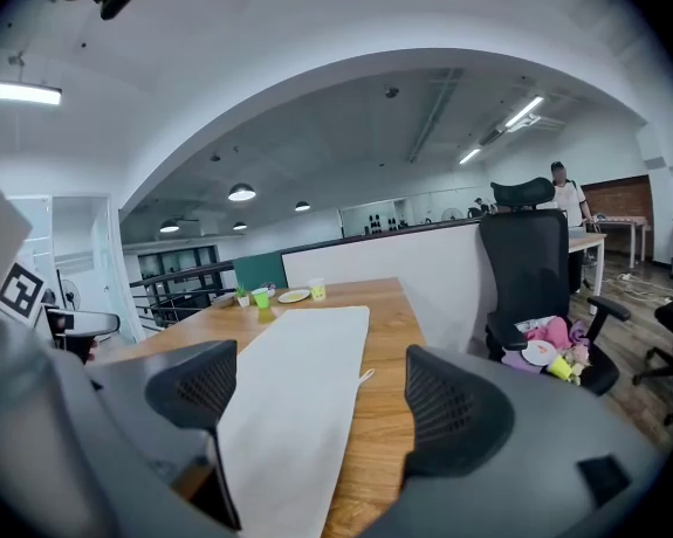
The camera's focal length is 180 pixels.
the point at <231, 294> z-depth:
87.2 cm
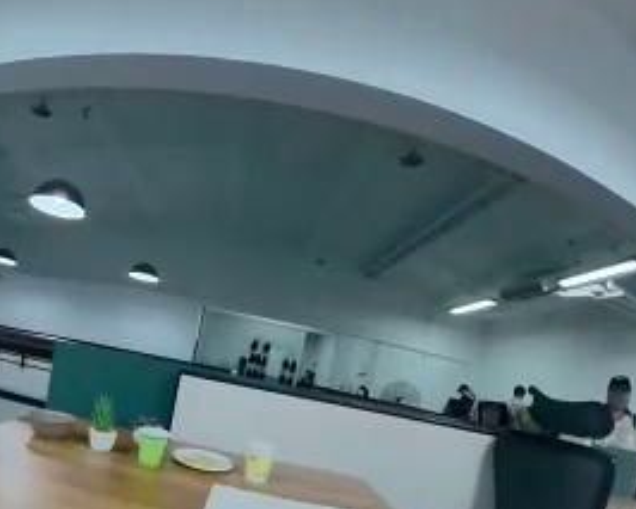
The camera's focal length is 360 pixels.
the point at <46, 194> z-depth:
255.1 cm
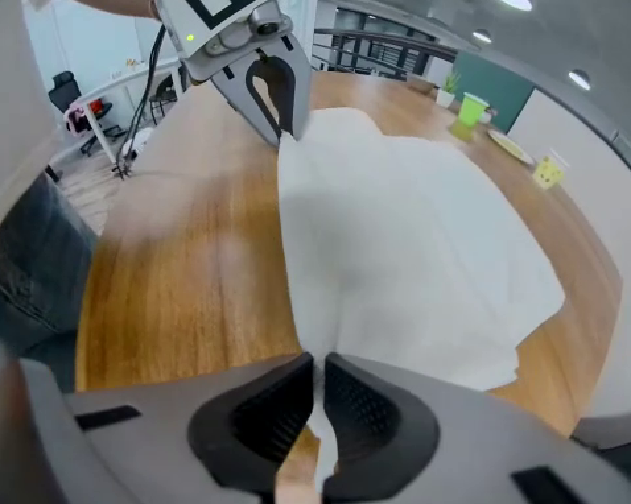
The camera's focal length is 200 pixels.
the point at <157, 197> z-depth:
18.5 cm
